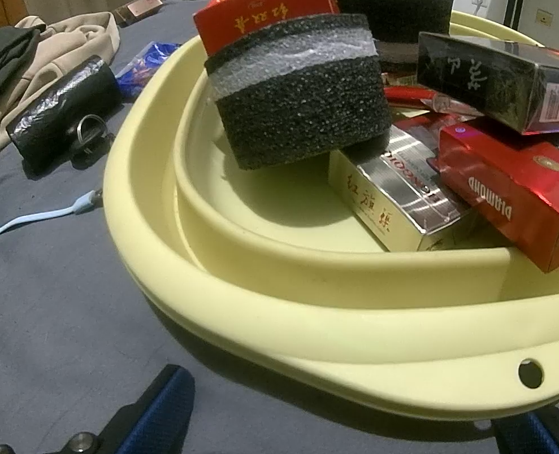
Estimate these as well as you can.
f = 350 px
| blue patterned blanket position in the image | Can't see any blue patterned blanket. |
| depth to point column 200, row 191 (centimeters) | 14 |
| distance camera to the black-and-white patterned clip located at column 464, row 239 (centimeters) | Not in this picture. |
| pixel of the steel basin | Can't see any steel basin. |
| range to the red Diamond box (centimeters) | 7 |
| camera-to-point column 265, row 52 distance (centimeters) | 11 |
